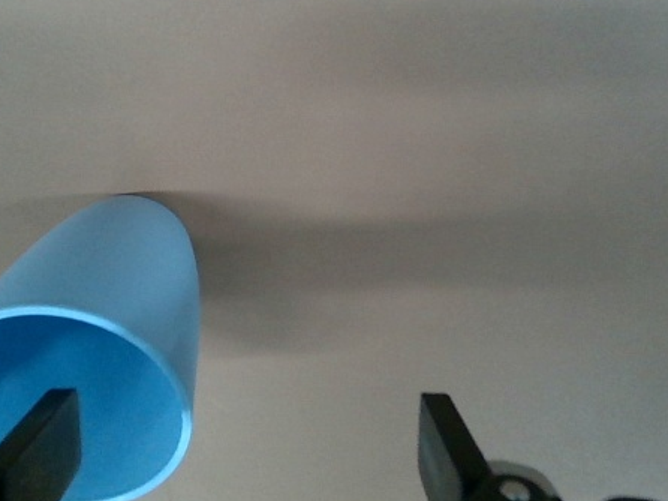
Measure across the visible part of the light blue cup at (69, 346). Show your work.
Actual span ≈ 7.8 cm
Opposite edges: (0, 277), (181, 458)
Span in the image = √((181 − 0)² + (458 − 277)²) = 256 px
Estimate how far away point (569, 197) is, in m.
0.250
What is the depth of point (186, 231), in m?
0.251
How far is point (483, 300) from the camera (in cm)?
27.2
